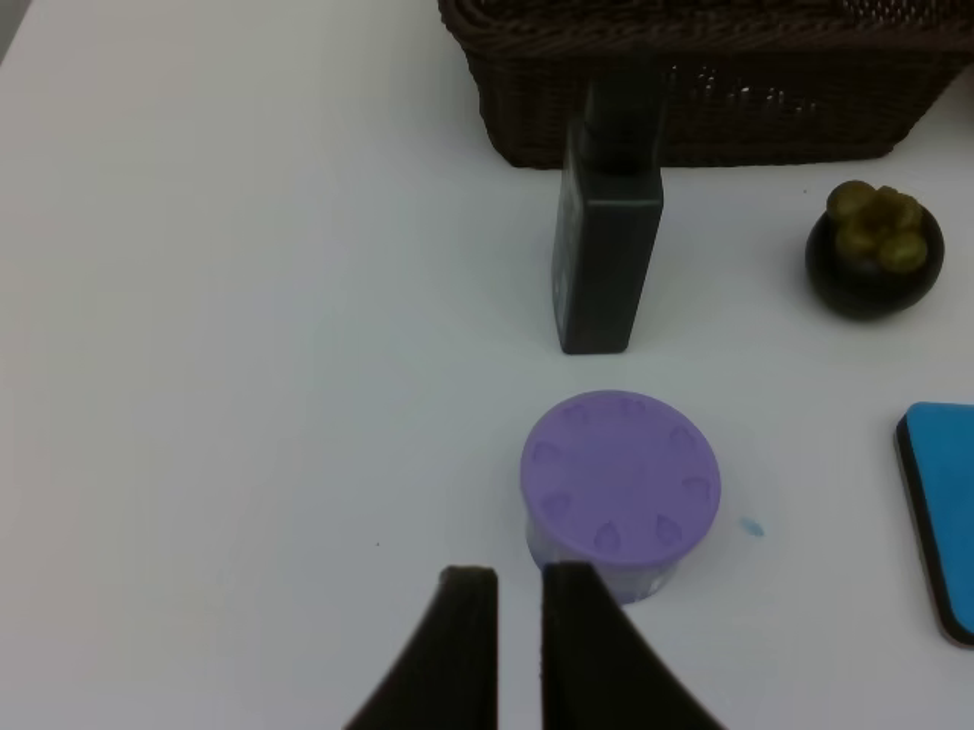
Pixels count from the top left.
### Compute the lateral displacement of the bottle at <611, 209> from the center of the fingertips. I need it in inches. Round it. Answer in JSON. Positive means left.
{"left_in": -2}

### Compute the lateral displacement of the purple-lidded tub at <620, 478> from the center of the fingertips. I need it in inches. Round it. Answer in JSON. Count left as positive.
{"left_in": -2}

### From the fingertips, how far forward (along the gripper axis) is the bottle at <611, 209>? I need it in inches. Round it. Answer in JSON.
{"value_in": 11}

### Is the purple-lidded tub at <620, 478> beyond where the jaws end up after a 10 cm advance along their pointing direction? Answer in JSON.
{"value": true}

